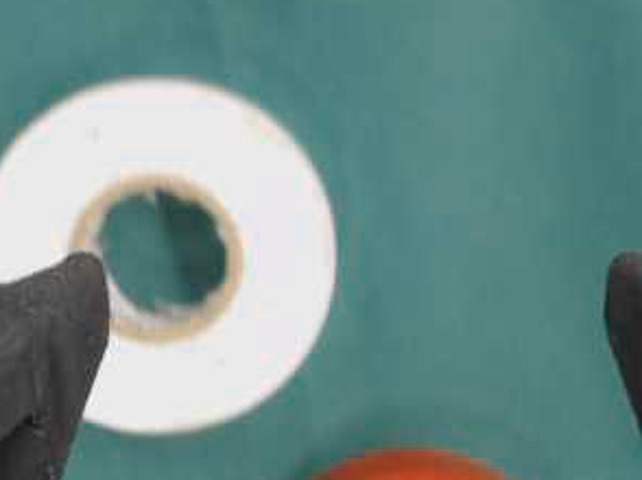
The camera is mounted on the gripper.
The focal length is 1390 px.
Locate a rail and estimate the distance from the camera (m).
This photo doesn't show any rail.
What's the spatial distance between the spot at 215,236 and the white tape at 158,256? Tell me briefly.
About 0.014 m apart.
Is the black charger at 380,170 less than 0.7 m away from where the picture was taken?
This image doesn't seem to have a black charger in it.
